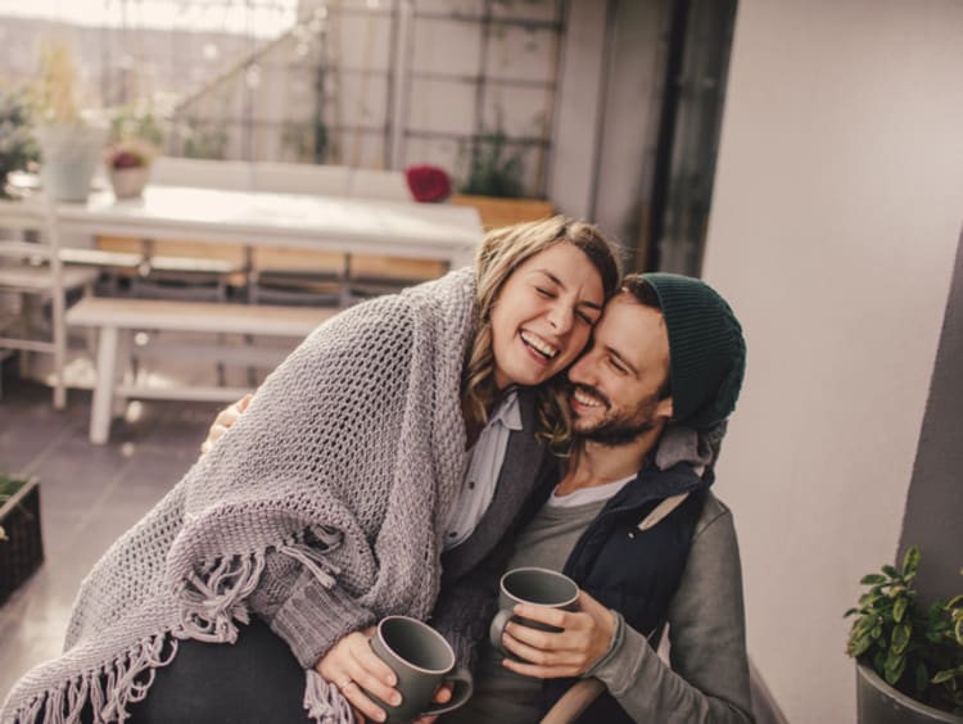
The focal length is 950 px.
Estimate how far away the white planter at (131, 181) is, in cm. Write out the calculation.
Opposite edges: (109, 179), (149, 179)
True size ~ 17.7 cm
Size in pixels = 149 - 109 = 40 px
Depth = focal length * true size / size in pixels = 950 * 17.7 / 40 = 420.4 cm
